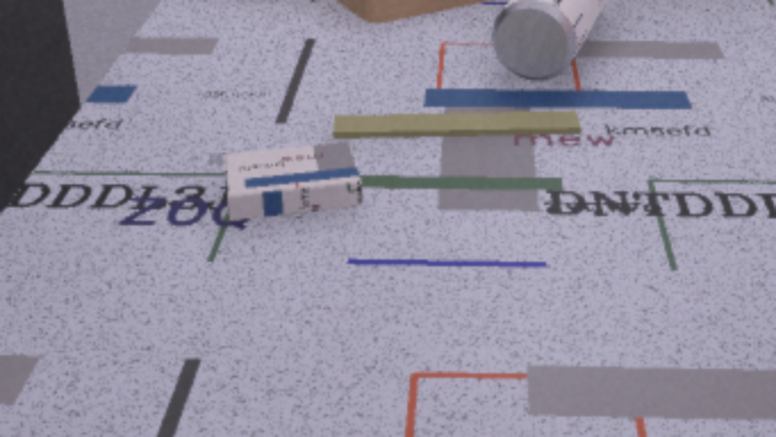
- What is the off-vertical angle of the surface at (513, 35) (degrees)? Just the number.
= 0
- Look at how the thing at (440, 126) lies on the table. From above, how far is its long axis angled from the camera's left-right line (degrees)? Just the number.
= 1
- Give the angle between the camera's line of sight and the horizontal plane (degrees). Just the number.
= 32
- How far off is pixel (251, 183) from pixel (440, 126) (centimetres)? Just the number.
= 12.3
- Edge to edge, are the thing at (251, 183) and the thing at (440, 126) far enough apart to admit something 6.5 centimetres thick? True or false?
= false
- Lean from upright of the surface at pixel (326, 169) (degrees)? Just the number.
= 90
